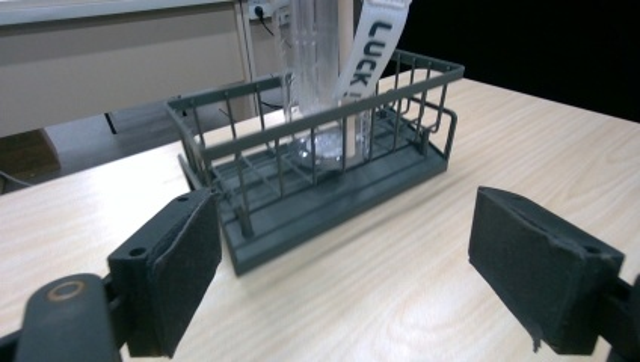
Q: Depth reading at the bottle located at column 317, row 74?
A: 24.0 cm
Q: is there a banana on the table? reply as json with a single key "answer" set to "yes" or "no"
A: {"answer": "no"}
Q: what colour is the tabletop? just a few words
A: light wood, pale beige
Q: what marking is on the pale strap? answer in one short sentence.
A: it has the word "luck" printed on it in dark letters.
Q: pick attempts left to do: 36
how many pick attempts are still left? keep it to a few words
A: 36 pick attempts
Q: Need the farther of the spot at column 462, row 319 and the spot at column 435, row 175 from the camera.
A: The spot at column 435, row 175
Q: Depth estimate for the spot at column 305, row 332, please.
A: 20.4 cm
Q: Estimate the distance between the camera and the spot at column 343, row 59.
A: 22.7 cm
